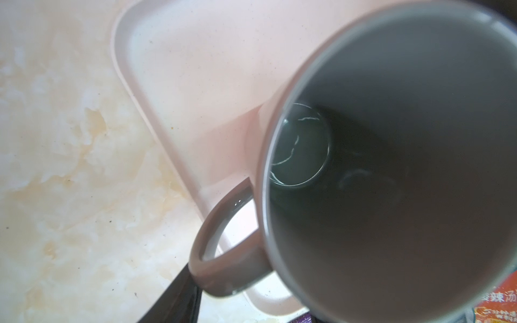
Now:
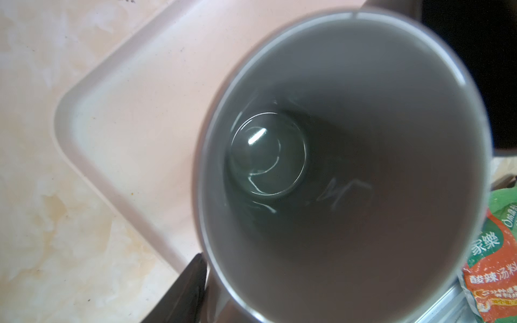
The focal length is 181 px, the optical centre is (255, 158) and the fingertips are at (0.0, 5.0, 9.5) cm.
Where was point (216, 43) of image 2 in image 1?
out of view
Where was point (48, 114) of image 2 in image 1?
[111, 23]
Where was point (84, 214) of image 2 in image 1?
[122, 137]
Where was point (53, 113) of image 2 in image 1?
[117, 22]
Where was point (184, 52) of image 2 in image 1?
out of view
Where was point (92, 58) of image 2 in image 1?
out of view
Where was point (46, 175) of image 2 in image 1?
[93, 88]
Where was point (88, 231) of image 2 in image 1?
[123, 154]
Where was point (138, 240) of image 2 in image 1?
[168, 176]
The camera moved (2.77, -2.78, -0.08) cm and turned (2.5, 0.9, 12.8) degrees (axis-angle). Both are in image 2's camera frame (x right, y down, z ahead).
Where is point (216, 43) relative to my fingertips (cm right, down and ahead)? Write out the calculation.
Same point in image 1: out of view, so can't triangulate
Estimated depth ≈ 14.3 cm
Right of the camera ≈ -3.1 cm
Down from the camera ≈ -8.5 cm
From the fingertips = (right, down, depth) − fingertips = (-3.1, -8.5, 14.3) − (0.0, 5.0, 9.5) = (-3.1, -13.5, 4.8) cm
Between the fingers? no
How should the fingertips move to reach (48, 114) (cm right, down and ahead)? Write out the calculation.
Same point in image 1: (111, 23)
Lens distortion: small, but non-square pixels can throw off triangulation
Estimated depth ≈ 13.6 cm
Right of the camera ≈ -15.6 cm
Down from the camera ≈ -3.1 cm
From the fingertips = (right, down, depth) − fingertips = (-15.6, -3.1, 13.6) − (0.0, 5.0, 9.5) = (-15.6, -8.1, 4.1) cm
Between the fingers? no
